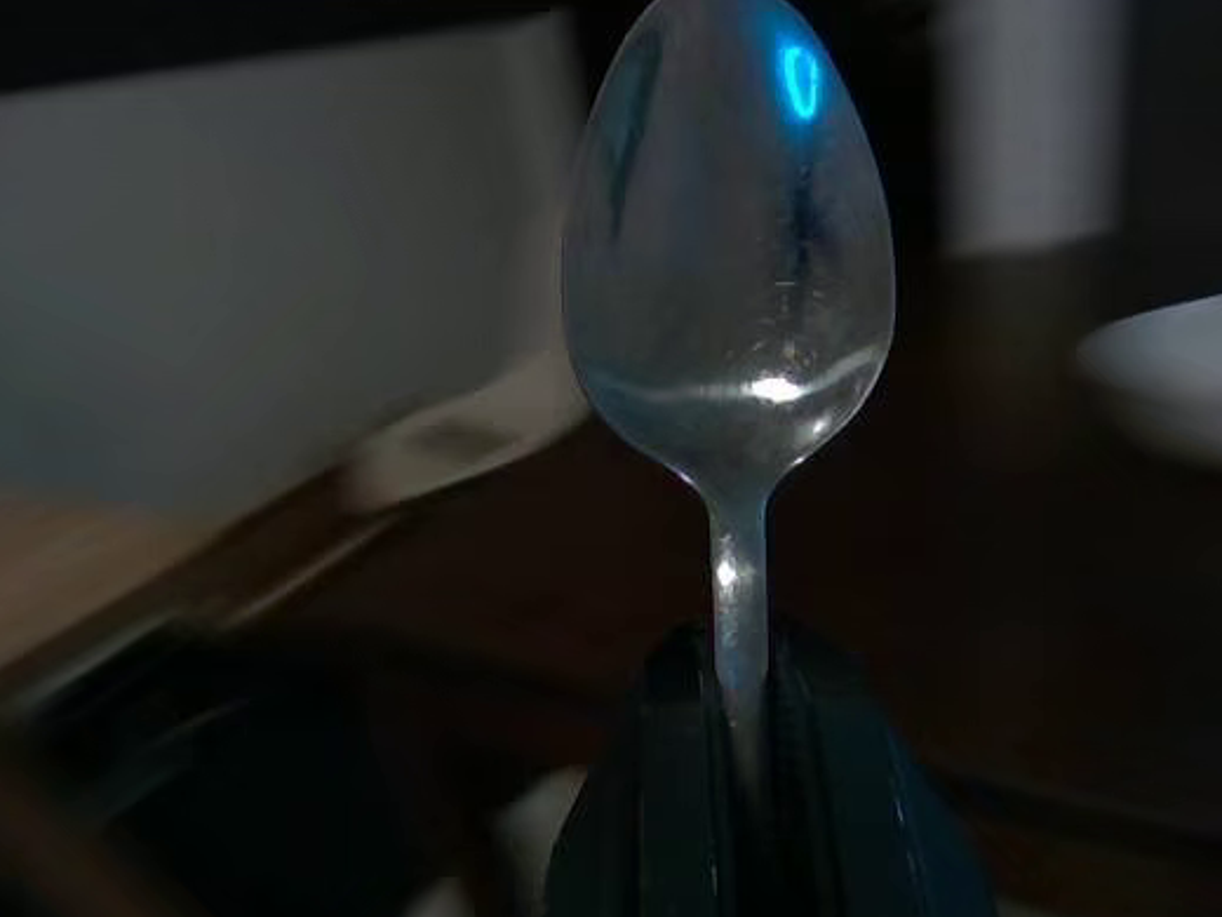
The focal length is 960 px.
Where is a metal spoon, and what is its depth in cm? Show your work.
Position in the image: (734, 283)
Edge pixels: (579, 385), (875, 385)
Span in pixels = 875 - 579 = 296 px
Actual span ~ 3.7 cm
Depth = focal length * actual span / span in pixels = 960 * 3.7 / 296 = 12.0 cm
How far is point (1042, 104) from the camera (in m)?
0.880
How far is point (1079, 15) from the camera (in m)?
0.848
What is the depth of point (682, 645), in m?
0.099
